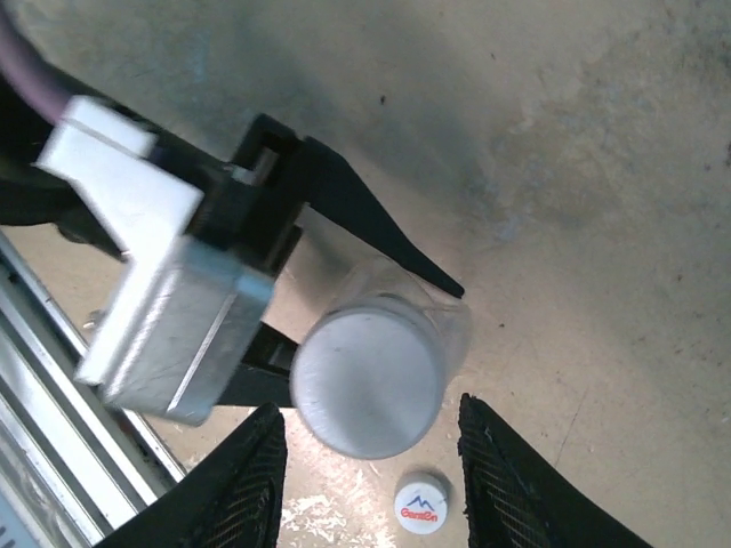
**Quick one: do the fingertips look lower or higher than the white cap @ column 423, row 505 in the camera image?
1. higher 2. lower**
1

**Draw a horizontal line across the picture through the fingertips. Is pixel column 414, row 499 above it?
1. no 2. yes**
1

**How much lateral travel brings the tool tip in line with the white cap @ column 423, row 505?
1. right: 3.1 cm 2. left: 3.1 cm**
1

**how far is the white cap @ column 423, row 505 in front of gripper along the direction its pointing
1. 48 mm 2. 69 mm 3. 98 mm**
3

